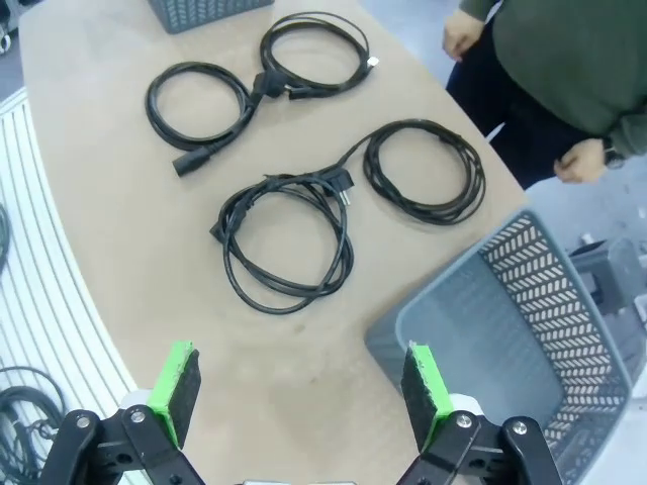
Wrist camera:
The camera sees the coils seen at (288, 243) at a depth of 42.8 cm.
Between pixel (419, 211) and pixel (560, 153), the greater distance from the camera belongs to pixel (560, 153).
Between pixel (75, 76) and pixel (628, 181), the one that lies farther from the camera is pixel (628, 181).
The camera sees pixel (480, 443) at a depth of 8.1 cm.
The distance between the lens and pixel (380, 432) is 38.4 cm.
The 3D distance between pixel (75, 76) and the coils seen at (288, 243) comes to 44.0 cm.
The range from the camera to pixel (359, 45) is 52.7 cm.
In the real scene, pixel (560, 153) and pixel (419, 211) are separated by 49.4 cm, point to point.
